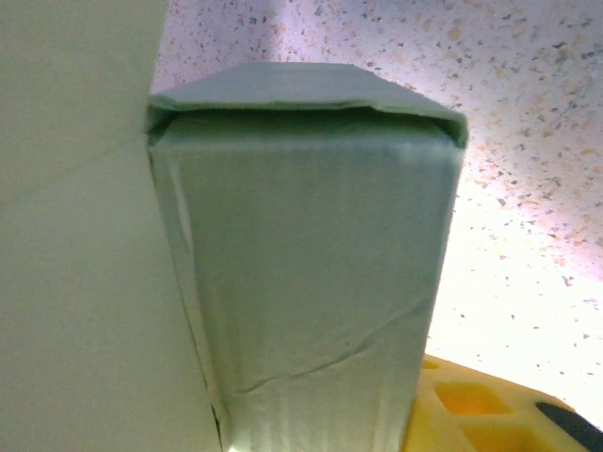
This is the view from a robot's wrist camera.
The surface at <315, 363> vs the surface at <540, 325>, which is nearer the lens?
surface at <315, 363>
Please report the distance between the lens and the surface at <406, 53>. (Unit: mm)
140
If I'm looking through this camera, how far away is the surface at <537, 362> in mm?
158
please estimate depth for the surface at <267, 349>
(Unit: mm)
59
Quick check: how far is the surface at <540, 325> from the surface at <406, 53> in mm?
122
